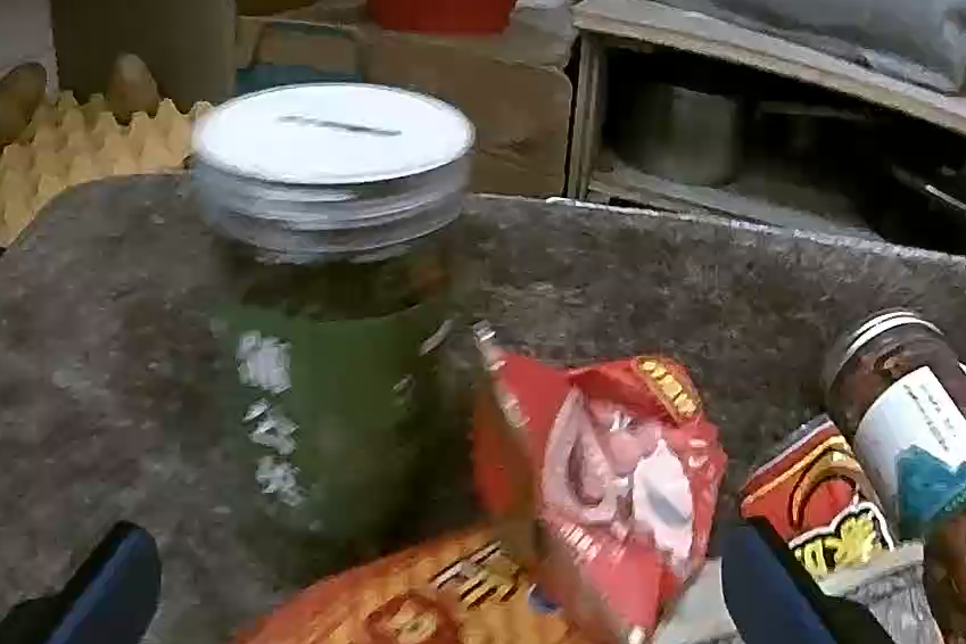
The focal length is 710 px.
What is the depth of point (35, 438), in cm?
22.7
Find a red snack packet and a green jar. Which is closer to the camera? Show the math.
Red snack packet: pixel (597, 464), depth ≈ 15.9 cm
Green jar: pixel (332, 192), depth ≈ 12.6 cm
Comparison: 12.6 < 15.9
Closer: green jar
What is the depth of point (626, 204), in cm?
78.8
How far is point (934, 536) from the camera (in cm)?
17.3
